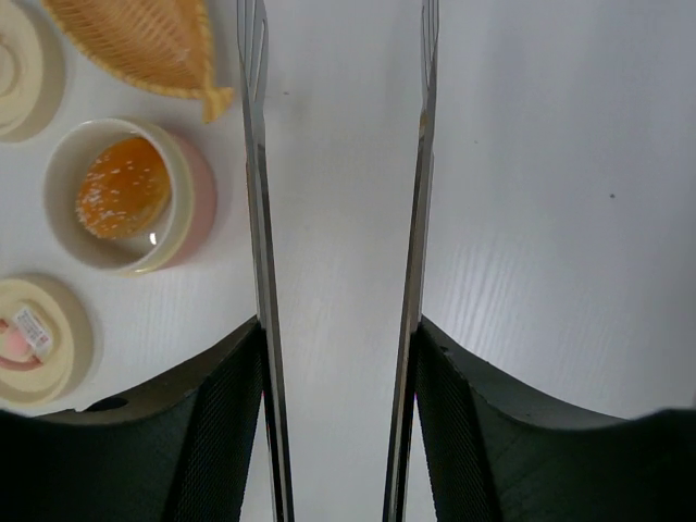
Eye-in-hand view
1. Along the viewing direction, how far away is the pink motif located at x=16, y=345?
361 millimeters.
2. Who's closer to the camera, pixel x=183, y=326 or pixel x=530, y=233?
Pixel x=530, y=233.
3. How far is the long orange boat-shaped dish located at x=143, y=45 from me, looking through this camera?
329 millimeters.
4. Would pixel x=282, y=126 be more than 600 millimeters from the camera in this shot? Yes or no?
No.
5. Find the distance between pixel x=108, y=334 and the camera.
367 millimeters.
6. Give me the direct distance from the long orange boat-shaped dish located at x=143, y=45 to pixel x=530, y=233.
326 millimeters.
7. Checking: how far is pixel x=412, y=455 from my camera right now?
328 millimeters.
